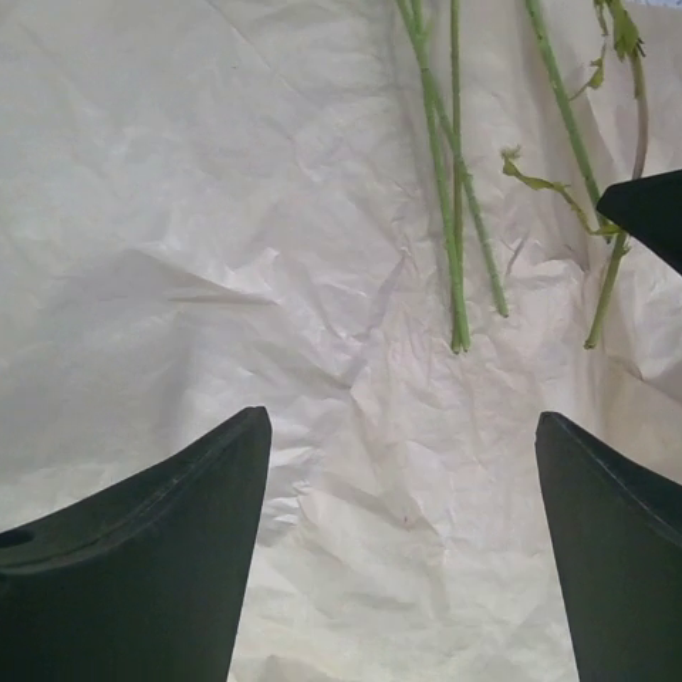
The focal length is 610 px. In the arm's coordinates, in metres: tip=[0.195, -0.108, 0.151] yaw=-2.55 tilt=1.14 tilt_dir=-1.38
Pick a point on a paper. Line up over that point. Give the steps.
Paper: at (125, 237)
Going straight down, the gripper lands at: (198, 422)
Offset right in the image ≈ -0.031 m
Offset up in the image ≈ 0.074 m
Image right, in the arm's axes = (cos(yaw), sin(yaw)) = (cos(-2.55), sin(-2.55)) = (-0.830, -0.558)
Image up, in the arm's axes = (-sin(yaw), cos(yaw)) = (0.558, -0.830)
Move = offset right × image right + offset up × image up = -0.031 × (-0.830, -0.558) + 0.074 × (0.558, -0.830) = (0.067, -0.044) m
Goal = tip + move = (0.195, -0.108) + (0.067, -0.044) = (0.262, -0.152) m
Length of the move = √(0.067² + (-0.044)²) = 0.080 m
Lined up already (within 0.02 m)? 0.080 ≥ 0.02, so no
